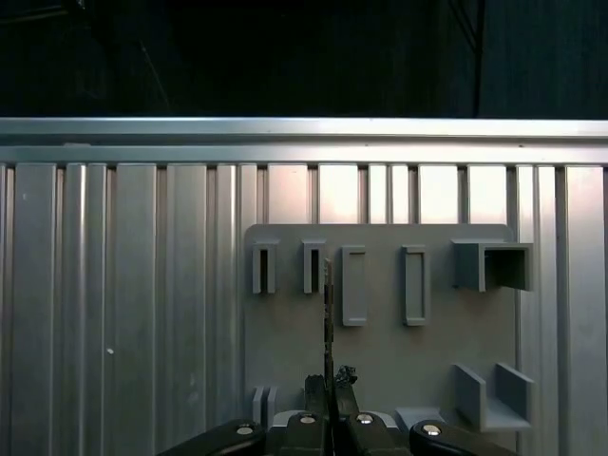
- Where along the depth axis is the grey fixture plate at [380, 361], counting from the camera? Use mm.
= 286
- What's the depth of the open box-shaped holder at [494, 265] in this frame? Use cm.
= 29.0
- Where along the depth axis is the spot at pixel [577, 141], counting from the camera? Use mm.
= 299
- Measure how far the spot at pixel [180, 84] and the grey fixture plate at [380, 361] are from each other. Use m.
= 1.057
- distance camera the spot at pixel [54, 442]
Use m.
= 0.289
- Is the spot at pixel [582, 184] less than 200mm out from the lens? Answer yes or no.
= no
